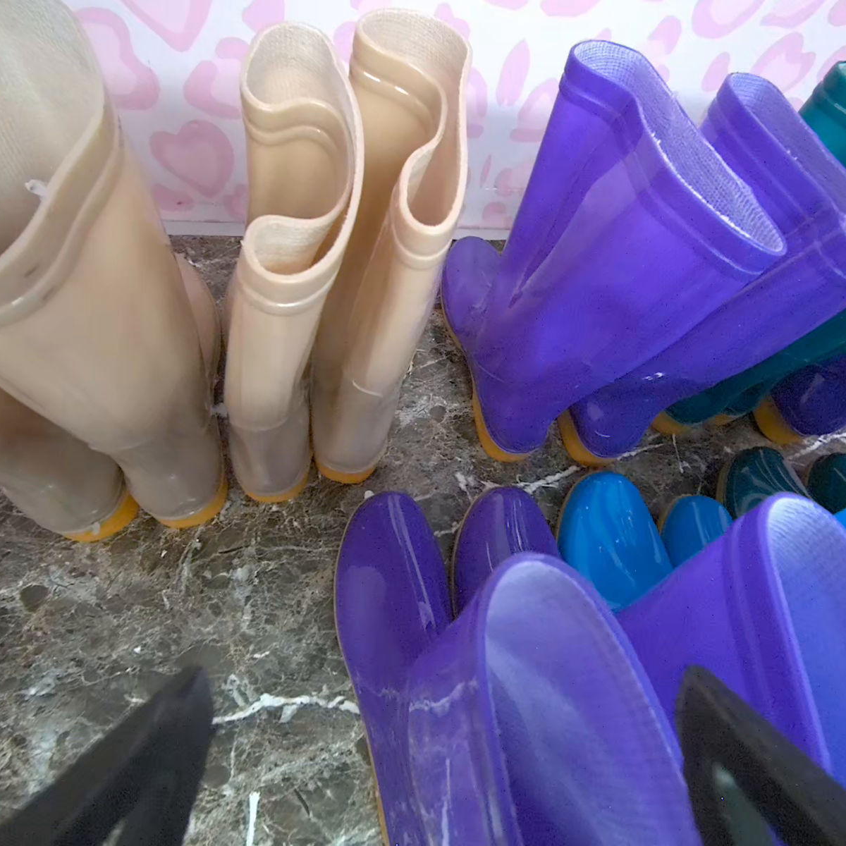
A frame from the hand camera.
* **end effector aim correction toward the purple rain boot at pixel <641, 236>:** Right 102 mm, up 59 mm.
* **the purple rain boot at pixel <641, 236> offset from the gripper tips along pointing direction:** 190 mm.
